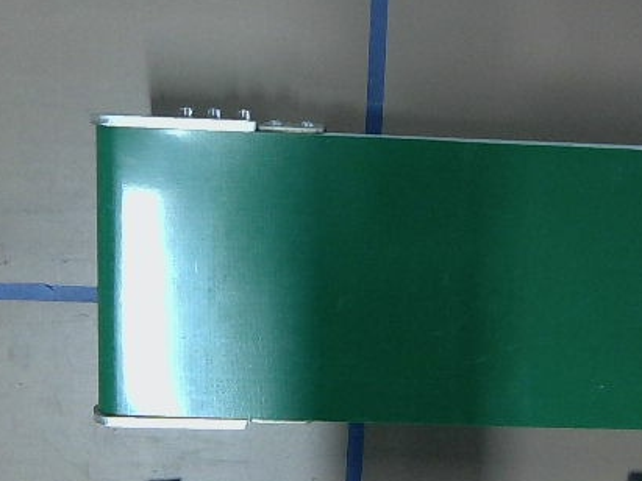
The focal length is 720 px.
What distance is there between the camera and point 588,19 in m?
0.41

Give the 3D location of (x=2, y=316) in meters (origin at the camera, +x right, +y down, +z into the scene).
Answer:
(-0.193, 0.046, 0.446)

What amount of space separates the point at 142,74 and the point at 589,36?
26.0cm

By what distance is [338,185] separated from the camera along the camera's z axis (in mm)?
360

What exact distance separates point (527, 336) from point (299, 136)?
0.511ft

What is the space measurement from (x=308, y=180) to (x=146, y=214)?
0.08 m

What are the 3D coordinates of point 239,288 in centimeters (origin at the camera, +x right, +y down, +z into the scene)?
(-4.1, 2.4, 37.0)

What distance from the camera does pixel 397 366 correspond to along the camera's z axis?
0.37 m

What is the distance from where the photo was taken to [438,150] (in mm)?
357

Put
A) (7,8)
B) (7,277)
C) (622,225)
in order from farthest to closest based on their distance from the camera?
1. (7,277)
2. (7,8)
3. (622,225)

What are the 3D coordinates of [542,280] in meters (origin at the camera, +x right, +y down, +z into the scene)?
(0.114, 0.020, 0.367)

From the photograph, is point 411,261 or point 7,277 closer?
point 411,261

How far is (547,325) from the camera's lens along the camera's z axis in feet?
1.22

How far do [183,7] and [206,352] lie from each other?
0.20m

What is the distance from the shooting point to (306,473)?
462mm

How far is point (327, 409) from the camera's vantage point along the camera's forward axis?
37.7cm

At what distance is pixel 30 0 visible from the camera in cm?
41.3

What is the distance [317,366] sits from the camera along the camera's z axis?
1.230 ft

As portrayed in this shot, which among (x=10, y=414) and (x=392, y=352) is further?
(x=10, y=414)

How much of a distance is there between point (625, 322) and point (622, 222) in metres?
0.05

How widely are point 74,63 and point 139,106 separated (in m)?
0.04

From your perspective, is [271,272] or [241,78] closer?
[271,272]

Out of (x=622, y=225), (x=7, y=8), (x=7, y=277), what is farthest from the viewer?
(x=7, y=277)
